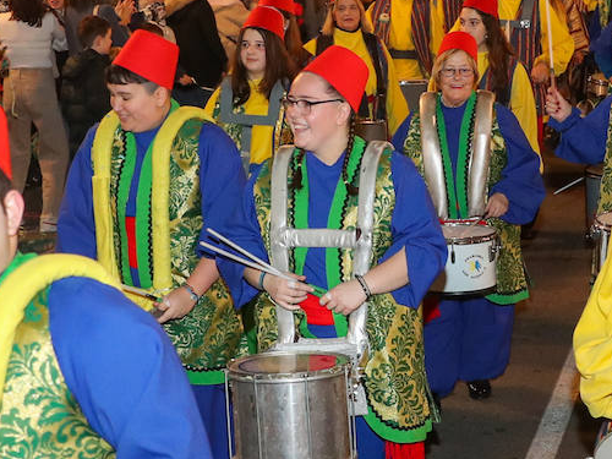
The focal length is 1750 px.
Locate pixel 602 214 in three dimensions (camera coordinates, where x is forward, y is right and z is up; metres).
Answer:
(8.34, 1.43, 0.07)

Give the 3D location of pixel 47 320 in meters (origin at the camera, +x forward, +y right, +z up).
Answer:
(3.44, -0.50, -0.18)

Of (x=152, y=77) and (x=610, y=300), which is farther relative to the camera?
(x=152, y=77)

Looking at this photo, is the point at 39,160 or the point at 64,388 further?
the point at 39,160

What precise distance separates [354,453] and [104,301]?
2510 mm

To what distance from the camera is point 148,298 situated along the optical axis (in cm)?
490

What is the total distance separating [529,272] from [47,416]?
9.33m

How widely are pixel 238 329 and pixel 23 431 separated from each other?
3.42 meters

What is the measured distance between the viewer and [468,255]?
7.91m

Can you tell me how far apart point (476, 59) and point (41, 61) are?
17.3ft

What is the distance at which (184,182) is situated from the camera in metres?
6.53

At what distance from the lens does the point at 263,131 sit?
9622 mm

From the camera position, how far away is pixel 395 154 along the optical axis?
20.9 ft

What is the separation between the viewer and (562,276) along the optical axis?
12425mm

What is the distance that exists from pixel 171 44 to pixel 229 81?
10.1ft

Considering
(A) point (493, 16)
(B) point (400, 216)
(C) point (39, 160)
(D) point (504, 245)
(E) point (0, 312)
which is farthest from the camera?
(C) point (39, 160)

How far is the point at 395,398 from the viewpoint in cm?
635

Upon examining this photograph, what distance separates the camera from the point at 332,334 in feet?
20.7

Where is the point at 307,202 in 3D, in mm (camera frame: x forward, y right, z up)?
(6314, 8, 96)

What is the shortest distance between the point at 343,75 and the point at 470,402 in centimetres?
344

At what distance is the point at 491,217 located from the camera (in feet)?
28.0

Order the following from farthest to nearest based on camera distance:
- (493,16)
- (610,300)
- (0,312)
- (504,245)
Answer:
(493,16)
(504,245)
(610,300)
(0,312)

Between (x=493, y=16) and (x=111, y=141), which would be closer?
(x=111, y=141)
